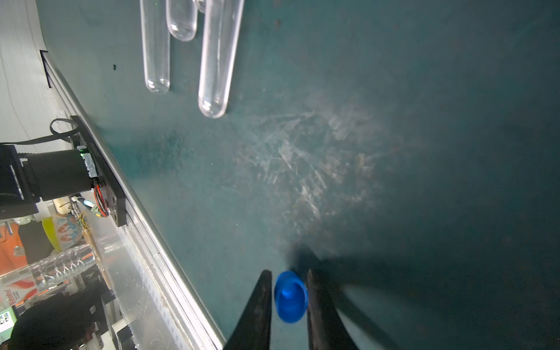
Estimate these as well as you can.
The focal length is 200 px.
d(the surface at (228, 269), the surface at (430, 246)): 130 millimeters
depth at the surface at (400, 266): 72 millimeters
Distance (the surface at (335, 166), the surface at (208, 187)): 97 millimeters
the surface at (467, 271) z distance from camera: 60 millimeters
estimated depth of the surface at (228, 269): 146 millimeters
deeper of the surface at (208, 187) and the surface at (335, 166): the surface at (208, 187)
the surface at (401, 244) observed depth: 70 millimeters
